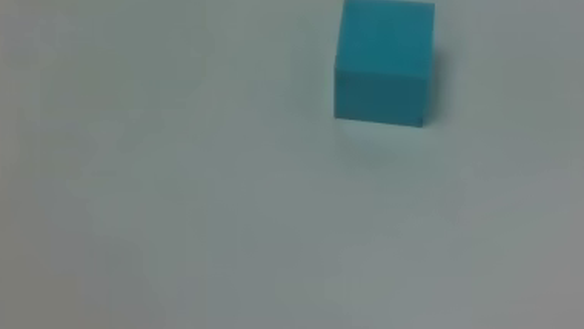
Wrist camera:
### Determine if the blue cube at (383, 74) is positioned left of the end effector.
no

